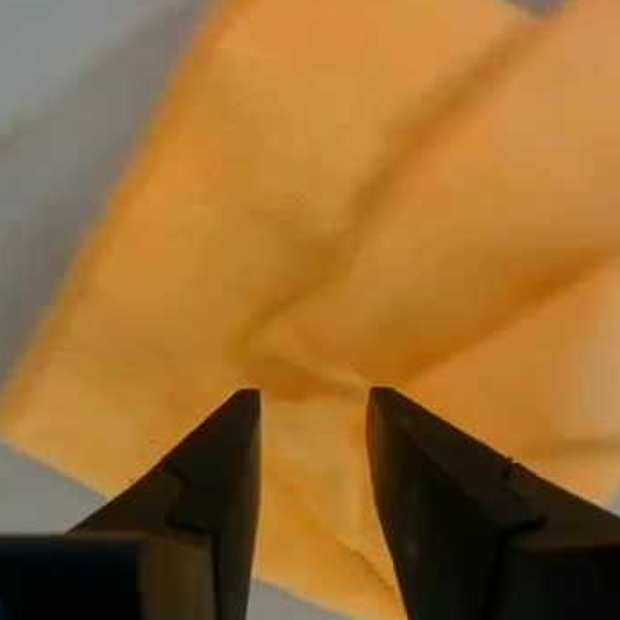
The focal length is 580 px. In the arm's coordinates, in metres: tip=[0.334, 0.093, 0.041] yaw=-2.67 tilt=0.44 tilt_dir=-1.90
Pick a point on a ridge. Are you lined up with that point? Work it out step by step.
Ridge: pixel (308, 377)
Going straight down, the gripper lands at: (246, 387)
Offset right in the image ~ 0.016 m
Offset up in the image ~ 0.002 m
Image right, in the arm's axes = (cos(yaw), sin(yaw)) = (cos(-2.67), sin(-2.67)) = (-0.891, -0.454)
Image up, in the arm's axes = (-sin(yaw), cos(yaw)) = (0.454, -0.891)
Move = offset right * image right + offset up * image up = 0.016 * (-0.891, -0.454) + 0.002 * (0.454, -0.891) = (-0.013, -0.009) m
Goal = tip + move = (0.334, 0.093) + (-0.013, -0.009) = (0.321, 0.084) m
Distance to move = sqrt((-0.013)**2 + (-0.009)**2) = 0.016 m
Lined up (within 0.02 m)? 0.016 < 0.02, so yes
